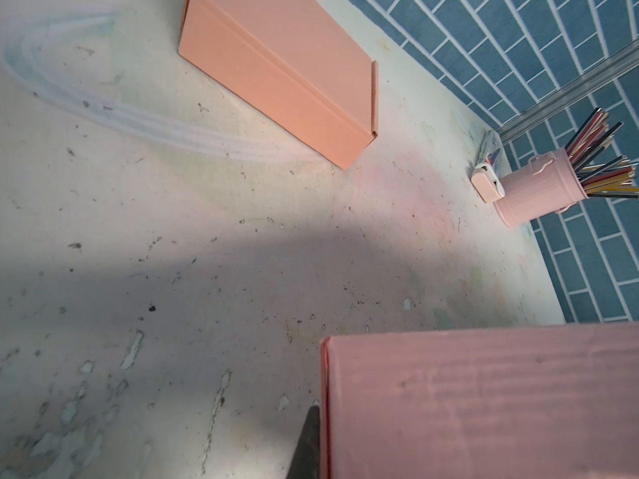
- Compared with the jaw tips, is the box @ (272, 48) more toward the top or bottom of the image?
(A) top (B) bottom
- (A)
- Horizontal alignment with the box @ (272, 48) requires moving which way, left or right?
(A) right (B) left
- (B)
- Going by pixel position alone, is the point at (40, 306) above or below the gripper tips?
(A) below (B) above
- (B)
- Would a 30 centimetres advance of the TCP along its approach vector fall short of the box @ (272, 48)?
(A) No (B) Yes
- (A)
